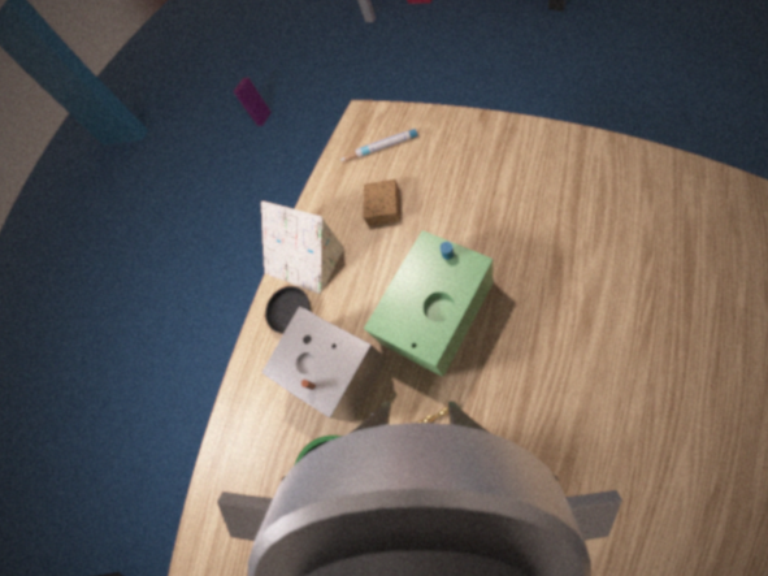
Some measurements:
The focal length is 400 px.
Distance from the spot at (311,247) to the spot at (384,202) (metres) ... 0.119
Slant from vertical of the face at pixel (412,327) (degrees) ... 90
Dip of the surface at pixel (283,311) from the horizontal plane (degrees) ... 0
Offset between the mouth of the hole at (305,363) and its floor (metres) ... 0.006
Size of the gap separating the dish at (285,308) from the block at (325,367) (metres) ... 0.020
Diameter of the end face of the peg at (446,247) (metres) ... 0.014
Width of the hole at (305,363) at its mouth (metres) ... 0.025
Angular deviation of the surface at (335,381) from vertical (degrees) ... 90
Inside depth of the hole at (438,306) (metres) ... 0.011
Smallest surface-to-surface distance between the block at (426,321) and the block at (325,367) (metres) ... 0.012
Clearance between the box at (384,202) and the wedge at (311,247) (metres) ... 0.045
